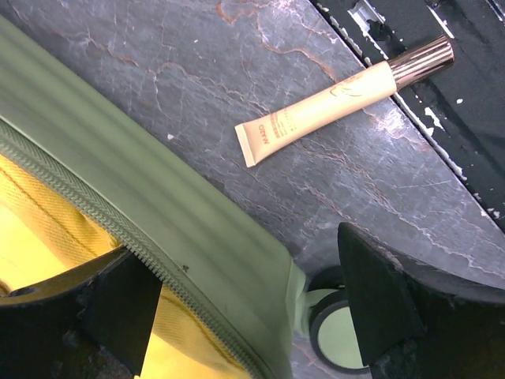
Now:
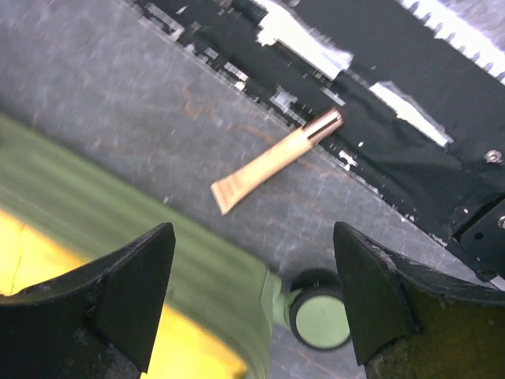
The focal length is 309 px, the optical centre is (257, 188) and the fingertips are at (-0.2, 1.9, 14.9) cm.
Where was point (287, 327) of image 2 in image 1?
[304, 334]
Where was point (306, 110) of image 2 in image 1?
[396, 38]
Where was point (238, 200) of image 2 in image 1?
[270, 153]
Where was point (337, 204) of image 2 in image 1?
[401, 178]
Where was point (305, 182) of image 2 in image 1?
[366, 142]
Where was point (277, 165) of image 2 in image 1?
[336, 112]
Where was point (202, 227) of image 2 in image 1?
[211, 182]
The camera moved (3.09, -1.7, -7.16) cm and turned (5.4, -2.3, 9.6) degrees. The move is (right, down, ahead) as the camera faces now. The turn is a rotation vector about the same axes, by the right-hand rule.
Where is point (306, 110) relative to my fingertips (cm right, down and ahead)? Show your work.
Same point in image 1: (396, 38)
Lens distortion: small
Corrected for the turn = (396, 38) rotated by (-5.4, 2.3, -9.6) degrees = (381, 49)
Shift in x = 381 - 306 = 75 px
Pixels from centre = 381 - 257 = 124 px
Depth = (focal length · move right - pixels from centre · move ahead) / shift = (309 · 3.09 - 124 · (-7.16)) / 75 = (954.81 - (-887.84)) / 75 = 1842.65 / 75 = 24.6 cm
Right of the camera = (x - centre x) · depth / focal length = (306 - 257) · 24.6 / 309 = 3.9 cm
Down from the camera = (y - centre y) · depth / focal length = (110 - 188) · 24.6 / 309 = -6.2 cm
Offset = (right, down, depth) - fingertips = (3.9, -6.2, 24.6) - (-0.2, 1.9, 14.9) = (4.1, -8.1, 9.7) cm
Between the fingers? no
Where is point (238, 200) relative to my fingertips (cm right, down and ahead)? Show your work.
Same point in image 1: (270, 153)
Lens distortion: small
Corrected for the turn = (270, 153) rotated by (-5.4, 2.3, -9.6) degrees = (279, 179)
Shift in x = 279 - 238 = 41 px
Pixels from centre = 279 - 257 = 22 px
Depth = (focal length · move right - pixels from centre · move ahead) / shift = (309 · 3.09 - 22 · (-7.16)) / 41 = (954.81 - (-157.52)) / 41 = 1112.33 / 41 = 27.1 cm
Right of the camera = (x - centre x) · depth / focal length = (238 - 257) · 27.1 / 309 = -1.7 cm
Down from the camera = (y - centre y) · depth / focal length = (200 - 188) · 27.1 / 309 = 1.1 cm
Offset = (right, down, depth) - fingertips = (-1.7, 1.1, 27.1) - (-0.2, 1.9, 14.9) = (-1.5, -0.8, 12.2) cm
Between the fingers? no
